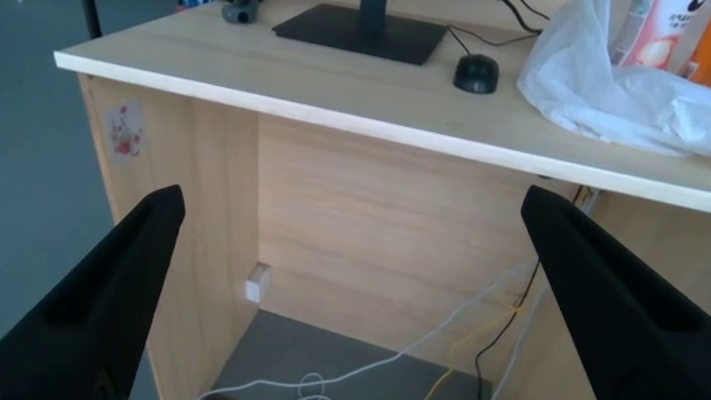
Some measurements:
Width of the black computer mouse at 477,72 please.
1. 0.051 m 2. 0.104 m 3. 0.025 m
1. 0.051 m
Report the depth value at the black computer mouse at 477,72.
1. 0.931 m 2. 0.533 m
2. 0.533 m
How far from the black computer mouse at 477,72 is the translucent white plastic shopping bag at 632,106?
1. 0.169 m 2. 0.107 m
1. 0.169 m
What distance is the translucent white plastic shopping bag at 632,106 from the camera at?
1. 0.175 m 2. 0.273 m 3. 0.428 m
3. 0.428 m
